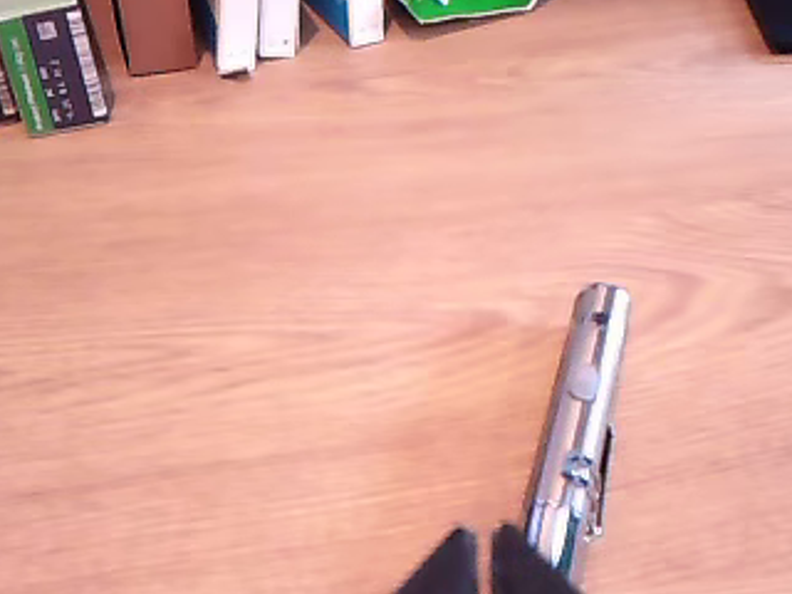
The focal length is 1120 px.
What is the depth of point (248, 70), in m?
0.479
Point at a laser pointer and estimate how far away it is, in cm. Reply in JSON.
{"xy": [577, 436], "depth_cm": 28.7}
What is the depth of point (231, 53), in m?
0.472
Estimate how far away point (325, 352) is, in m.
0.334
